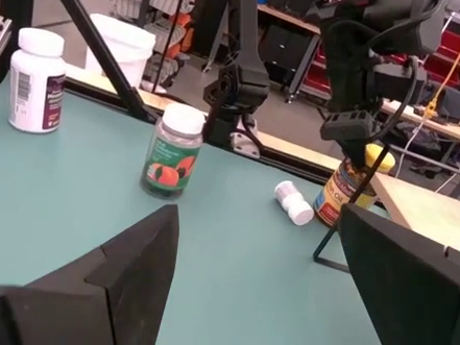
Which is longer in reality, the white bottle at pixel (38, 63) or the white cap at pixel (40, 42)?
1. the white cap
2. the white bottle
2.
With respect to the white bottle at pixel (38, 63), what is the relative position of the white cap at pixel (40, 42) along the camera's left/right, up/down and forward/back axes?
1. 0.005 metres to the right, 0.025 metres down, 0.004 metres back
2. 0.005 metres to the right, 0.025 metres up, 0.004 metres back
2.
